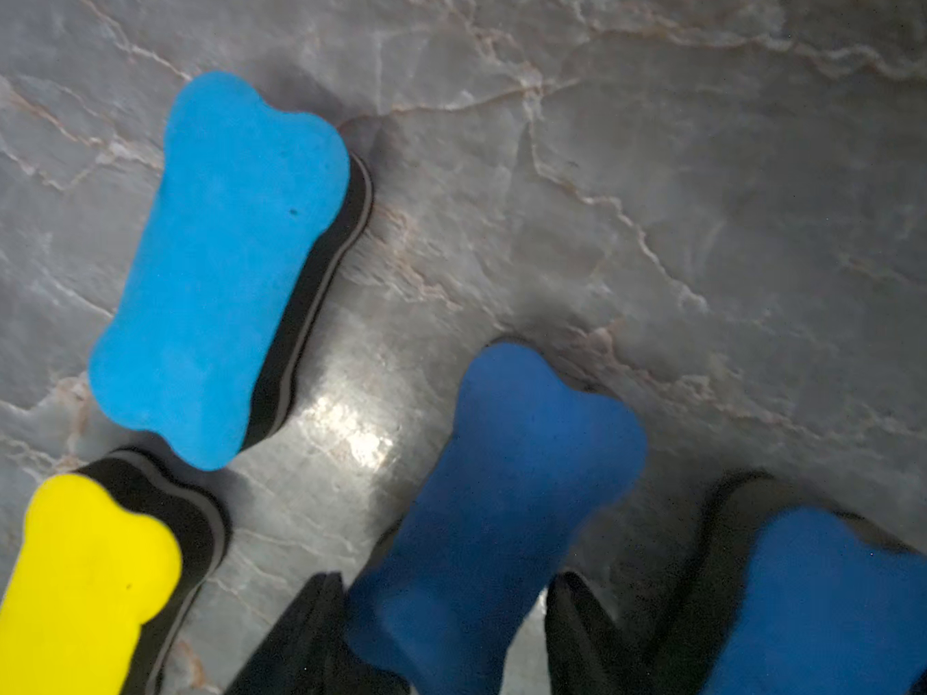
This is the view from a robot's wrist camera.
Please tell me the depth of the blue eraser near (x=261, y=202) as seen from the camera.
Maybe 9.1 centimetres.
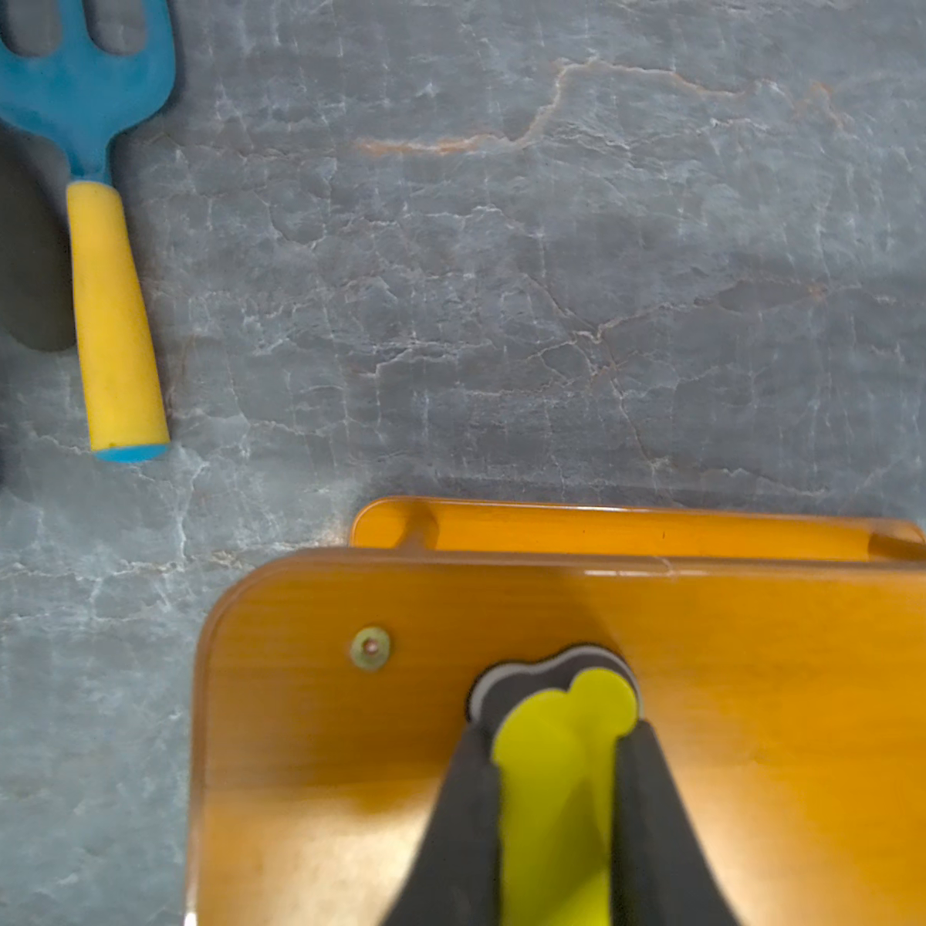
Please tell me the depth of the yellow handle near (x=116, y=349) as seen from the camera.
Maybe 19.9 centimetres.
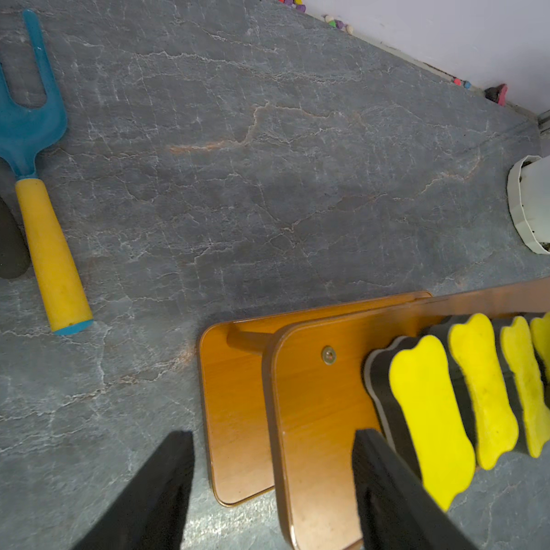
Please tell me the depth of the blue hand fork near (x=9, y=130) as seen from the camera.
Maybe 21.3 centimetres.
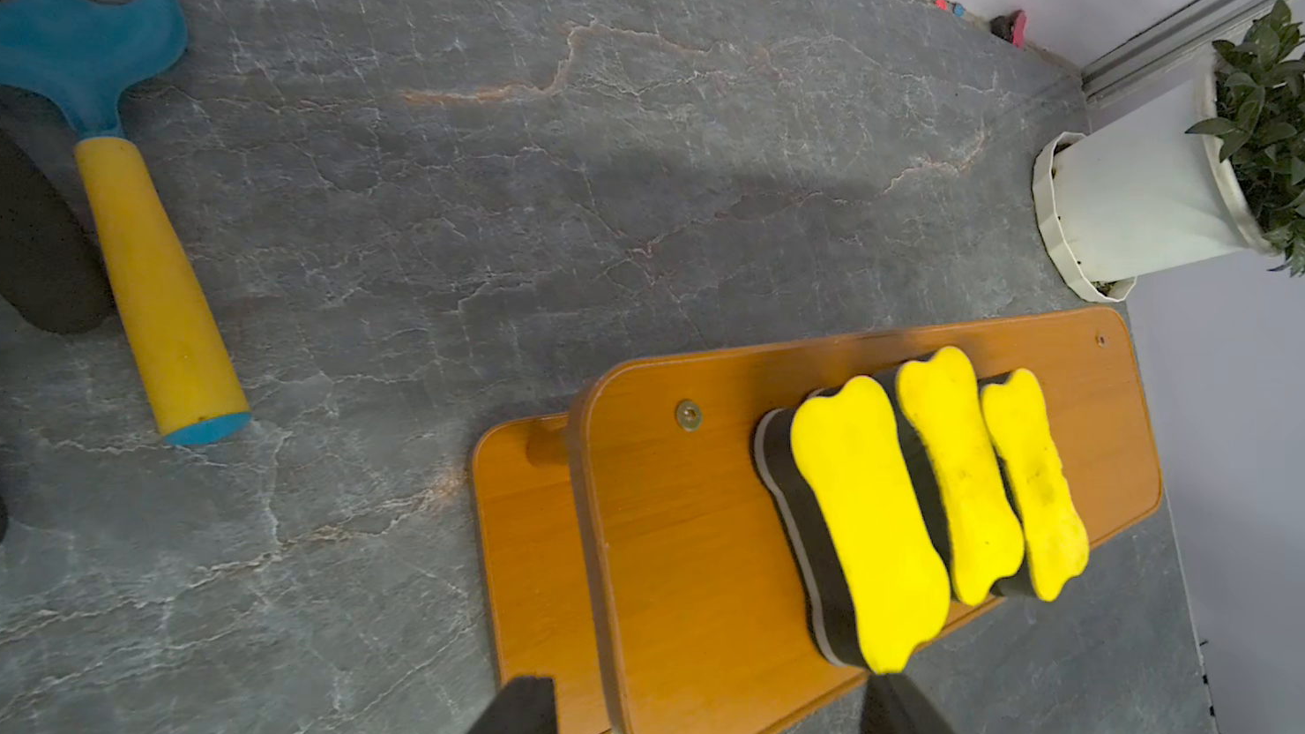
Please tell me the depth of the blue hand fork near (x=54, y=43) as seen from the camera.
Maybe 20.5 centimetres.
